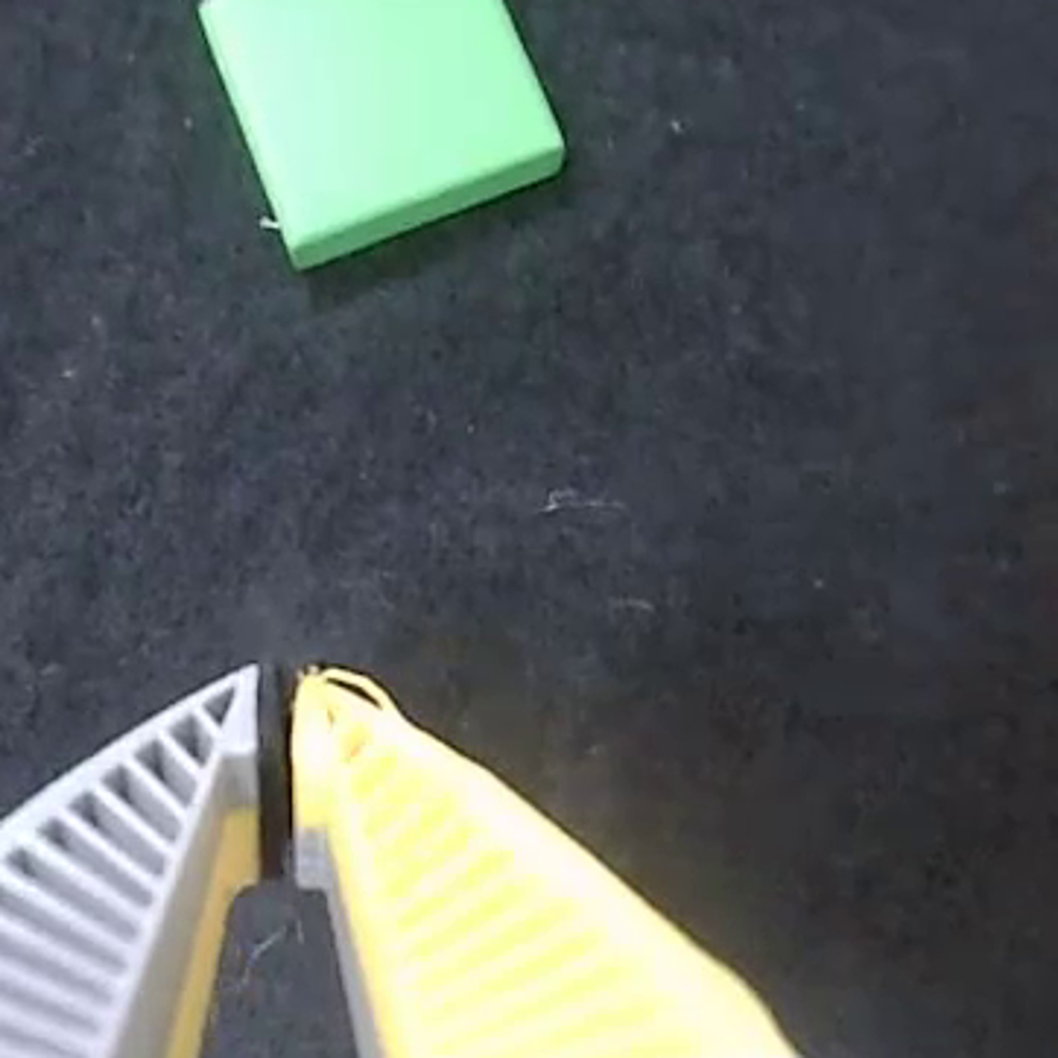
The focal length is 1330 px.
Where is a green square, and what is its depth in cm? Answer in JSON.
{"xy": [384, 92], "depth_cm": 15.8}
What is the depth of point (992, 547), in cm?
15.0
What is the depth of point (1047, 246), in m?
0.155
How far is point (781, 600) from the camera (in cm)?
15.0
